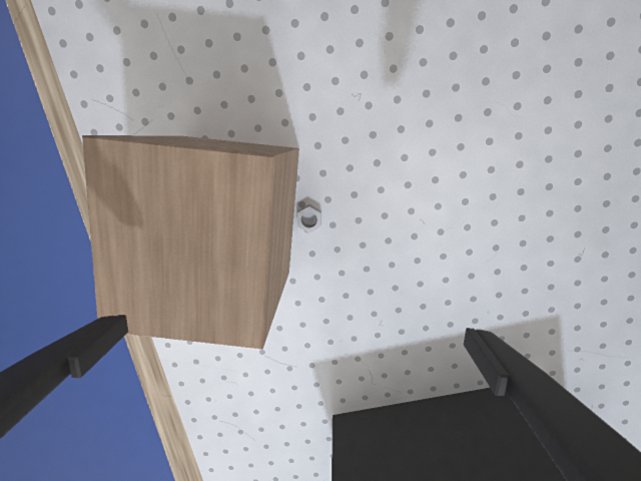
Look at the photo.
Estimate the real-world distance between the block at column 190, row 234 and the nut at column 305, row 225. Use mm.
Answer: 84
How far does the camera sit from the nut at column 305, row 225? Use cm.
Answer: 19.7
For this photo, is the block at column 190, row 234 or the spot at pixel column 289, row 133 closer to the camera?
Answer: block at column 190, row 234
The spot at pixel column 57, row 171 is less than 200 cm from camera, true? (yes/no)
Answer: Yes
